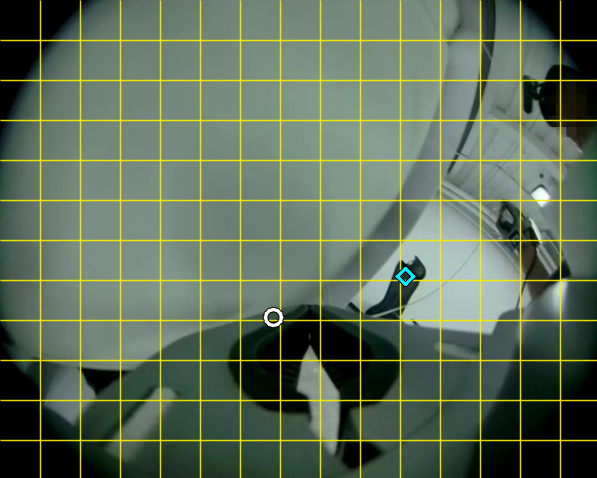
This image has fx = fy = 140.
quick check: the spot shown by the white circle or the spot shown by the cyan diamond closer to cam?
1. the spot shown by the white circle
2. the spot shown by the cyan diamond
1. the spot shown by the white circle
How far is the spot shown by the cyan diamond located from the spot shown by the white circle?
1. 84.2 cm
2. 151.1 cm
2. 151.1 cm
